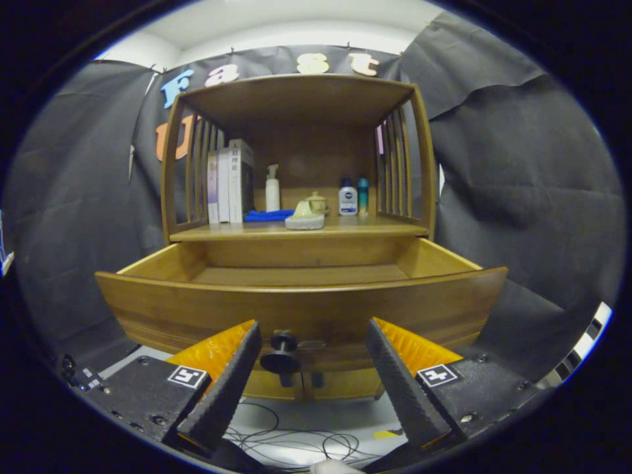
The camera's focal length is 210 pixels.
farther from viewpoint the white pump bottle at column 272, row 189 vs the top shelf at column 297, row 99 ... The white pump bottle.
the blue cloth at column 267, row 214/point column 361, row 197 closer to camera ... The blue cloth at column 267, row 214.
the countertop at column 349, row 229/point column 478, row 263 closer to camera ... The countertop at column 349, row 229.
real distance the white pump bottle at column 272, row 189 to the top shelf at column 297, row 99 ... 33.1 cm.
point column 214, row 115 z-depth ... 46.6 cm.
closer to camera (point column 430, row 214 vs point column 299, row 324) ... Point column 299, row 324.
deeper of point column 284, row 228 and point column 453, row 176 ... Point column 453, row 176.
